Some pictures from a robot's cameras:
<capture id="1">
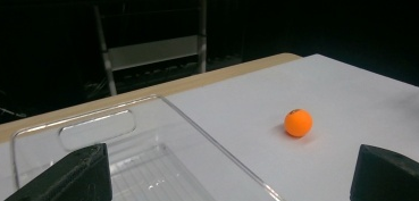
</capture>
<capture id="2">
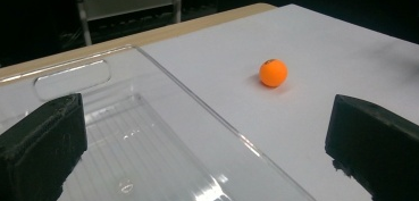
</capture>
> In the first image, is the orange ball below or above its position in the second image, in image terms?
Below
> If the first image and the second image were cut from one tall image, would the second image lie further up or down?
Down
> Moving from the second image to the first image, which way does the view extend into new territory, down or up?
Up
